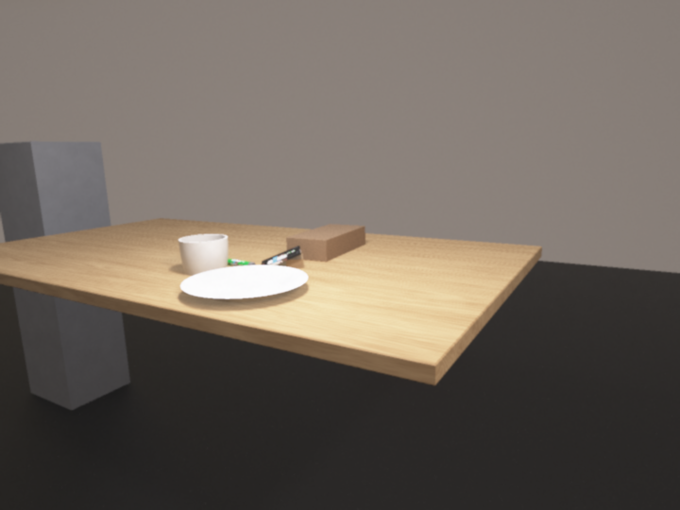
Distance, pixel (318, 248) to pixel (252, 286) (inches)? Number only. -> 10.3
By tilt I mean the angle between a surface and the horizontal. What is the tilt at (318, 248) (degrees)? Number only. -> 90
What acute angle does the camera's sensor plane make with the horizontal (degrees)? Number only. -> 78
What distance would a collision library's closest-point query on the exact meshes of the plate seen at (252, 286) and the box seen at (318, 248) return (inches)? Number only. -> 6.3
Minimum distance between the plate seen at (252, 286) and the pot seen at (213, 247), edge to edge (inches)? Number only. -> 1.6
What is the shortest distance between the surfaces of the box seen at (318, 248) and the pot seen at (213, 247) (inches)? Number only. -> 6.2
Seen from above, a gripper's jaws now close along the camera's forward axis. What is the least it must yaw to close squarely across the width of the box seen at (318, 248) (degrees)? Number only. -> 64
